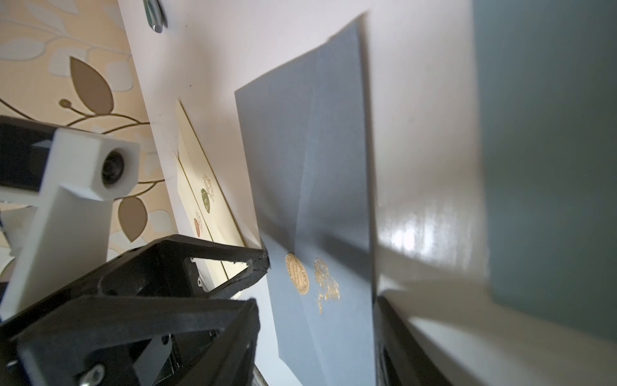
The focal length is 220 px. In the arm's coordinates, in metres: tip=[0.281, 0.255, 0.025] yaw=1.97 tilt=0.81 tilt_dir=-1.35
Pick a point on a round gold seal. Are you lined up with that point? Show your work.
Round gold seal: at (296, 271)
Spot straight below the gripper: (343, 288)
Gap right in the image: about -0.039 m
Gap up in the image: about -0.014 m (as if seen from straight overhead; perspective puts the point's pixel above the landing spot)
Image right, in the arm's axes = (cos(yaw), sin(yaw)) = (cos(1.97), sin(1.97)) = (-0.389, 0.921)
Image up, in the arm's axes = (-sin(yaw), cos(yaw)) = (-0.921, -0.389)
Move = gap right * image right + gap up * image up = -0.039 * (-0.389, 0.921) + (-0.014) * (-0.921, -0.389) = (0.028, -0.030) m
Target = tip + move = (0.281, 0.255) + (0.028, -0.030) = (0.309, 0.225) m
Distance to move = sqrt(0.028^2 + (-0.030)^2) = 0.041 m
Lined up (within 0.02 m)? 0.041 >= 0.02, so no
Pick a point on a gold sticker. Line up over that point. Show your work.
Gold sticker: at (326, 282)
Spot straight below the gripper: (343, 288)
Gap right in the image: about -0.012 m
Gap up in the image: about -0.005 m (as if seen from straight overhead; perspective puts the point's pixel above the landing spot)
Image right, in the arm's axes = (cos(yaw), sin(yaw)) = (cos(1.97), sin(1.97)) = (-0.389, 0.921)
Image up, in the arm's axes = (-sin(yaw), cos(yaw)) = (-0.921, -0.389)
Move = gap right * image right + gap up * image up = -0.012 * (-0.389, 0.921) + (-0.005) * (-0.921, -0.389) = (0.009, -0.009) m
Target = tip + move = (0.281, 0.255) + (0.009, -0.009) = (0.290, 0.246) m
Distance to move = sqrt(0.009^2 + (-0.009)^2) = 0.013 m
Lined up before moving (within 0.02 m)? 0.013 < 0.02, so yes
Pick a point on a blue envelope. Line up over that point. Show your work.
Blue envelope: at (300, 106)
Spot straight below the gripper: (343, 288)
Gap right in the image: about -0.027 m
Gap up in the image: about 0.080 m
Image right, in the arm's axes = (cos(yaw), sin(yaw)) = (cos(1.97), sin(1.97)) = (-0.389, 0.921)
Image up, in the arm's axes = (-sin(yaw), cos(yaw)) = (-0.921, -0.389)
Move = gap right * image right + gap up * image up = -0.027 * (-0.389, 0.921) + 0.080 * (-0.921, -0.389) = (-0.063, -0.056) m
Target = tip + move = (0.281, 0.255) + (-0.063, -0.056) = (0.218, 0.199) m
Distance to move = sqrt((-0.063)^2 + (-0.056)^2) = 0.084 m
Lined up before moving (within 0.02 m)? 0.084 >= 0.02, so no
